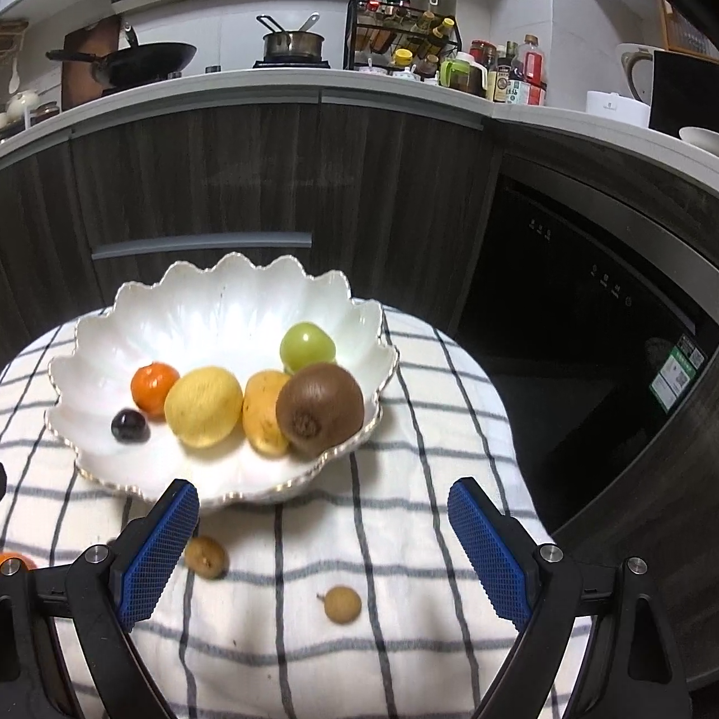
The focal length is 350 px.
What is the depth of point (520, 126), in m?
0.46
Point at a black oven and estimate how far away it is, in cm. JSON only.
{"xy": [595, 316], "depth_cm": 37.5}
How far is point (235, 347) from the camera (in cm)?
34.4
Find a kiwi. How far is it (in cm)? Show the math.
Location: (322, 402)
Endpoints: (279, 428), (358, 385)
Size in the image = sqrt((358 - 279)**2 + (428 - 385)**2) = 90 px
Real size ~ 5.4 cm
Depth = focal length * real size / size in the image = 350 * 5.4 / 90 = 21.0 cm
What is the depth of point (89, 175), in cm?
56.5
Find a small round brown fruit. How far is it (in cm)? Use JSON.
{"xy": [206, 559], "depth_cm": 17.9}
